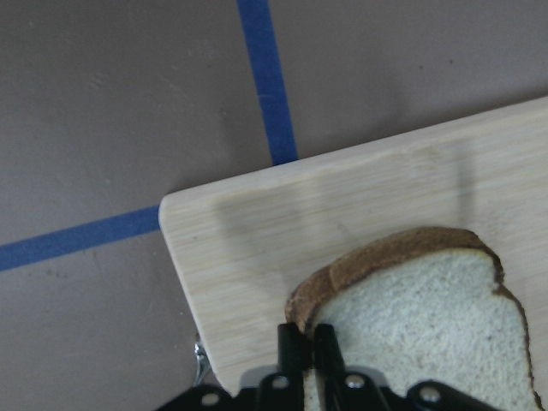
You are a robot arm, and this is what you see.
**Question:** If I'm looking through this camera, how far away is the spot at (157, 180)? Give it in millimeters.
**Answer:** about 139 millimeters

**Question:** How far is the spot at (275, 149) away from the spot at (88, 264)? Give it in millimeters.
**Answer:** about 81 millimeters

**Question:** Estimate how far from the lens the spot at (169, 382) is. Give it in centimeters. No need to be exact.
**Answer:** about 17 centimeters

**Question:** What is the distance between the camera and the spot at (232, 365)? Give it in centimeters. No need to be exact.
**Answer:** about 16 centimeters

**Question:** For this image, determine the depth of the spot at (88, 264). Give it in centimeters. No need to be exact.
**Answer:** about 15 centimeters

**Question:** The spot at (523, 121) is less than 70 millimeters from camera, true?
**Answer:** no

